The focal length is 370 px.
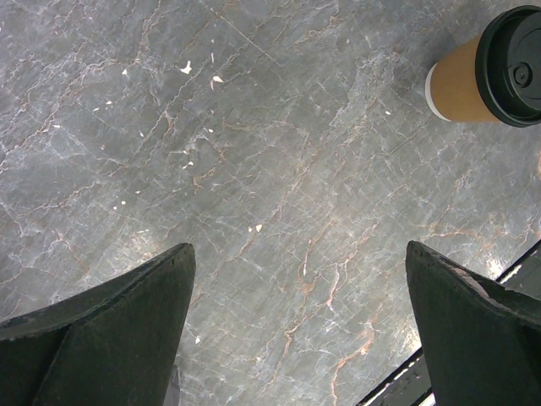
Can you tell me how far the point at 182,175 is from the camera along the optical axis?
307mm

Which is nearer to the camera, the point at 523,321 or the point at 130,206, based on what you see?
the point at 523,321

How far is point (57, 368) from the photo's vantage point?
2.73 inches

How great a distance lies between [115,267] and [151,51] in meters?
0.17

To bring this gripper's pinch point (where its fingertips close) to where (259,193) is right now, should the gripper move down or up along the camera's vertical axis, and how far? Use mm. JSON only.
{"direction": "up", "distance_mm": 27}

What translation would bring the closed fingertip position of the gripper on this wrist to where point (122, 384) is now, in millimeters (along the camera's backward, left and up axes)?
(56, 48, -26)

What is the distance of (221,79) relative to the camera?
1.003ft

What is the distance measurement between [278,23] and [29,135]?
0.21 metres

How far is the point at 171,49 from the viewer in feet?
0.97

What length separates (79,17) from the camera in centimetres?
28.1

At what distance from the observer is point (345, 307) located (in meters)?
0.35

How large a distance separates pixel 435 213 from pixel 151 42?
0.30 metres

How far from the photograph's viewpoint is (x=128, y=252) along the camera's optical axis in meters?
0.30

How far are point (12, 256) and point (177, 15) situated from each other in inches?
8.74

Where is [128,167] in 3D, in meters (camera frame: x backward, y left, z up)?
(-0.298, 0.111, 0.028)

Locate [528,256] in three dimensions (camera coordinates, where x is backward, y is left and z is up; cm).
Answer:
(-39.0, -29.5, -6.2)

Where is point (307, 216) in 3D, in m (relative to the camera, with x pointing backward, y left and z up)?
(-0.331, -0.034, -0.013)

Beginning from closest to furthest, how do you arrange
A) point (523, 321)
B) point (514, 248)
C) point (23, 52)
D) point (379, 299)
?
point (523, 321) < point (23, 52) < point (379, 299) < point (514, 248)

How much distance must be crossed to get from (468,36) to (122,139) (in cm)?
34.0

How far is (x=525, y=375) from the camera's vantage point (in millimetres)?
64

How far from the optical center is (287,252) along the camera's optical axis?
1.087 ft

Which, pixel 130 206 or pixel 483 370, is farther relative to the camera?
pixel 130 206

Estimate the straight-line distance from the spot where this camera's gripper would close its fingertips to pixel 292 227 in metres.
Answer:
0.18

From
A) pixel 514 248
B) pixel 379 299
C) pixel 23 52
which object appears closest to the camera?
pixel 23 52

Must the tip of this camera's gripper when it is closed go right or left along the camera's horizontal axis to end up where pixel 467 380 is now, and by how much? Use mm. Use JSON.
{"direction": "right", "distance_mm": 39}

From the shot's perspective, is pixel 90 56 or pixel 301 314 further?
pixel 301 314

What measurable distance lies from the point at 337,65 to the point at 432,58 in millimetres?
100
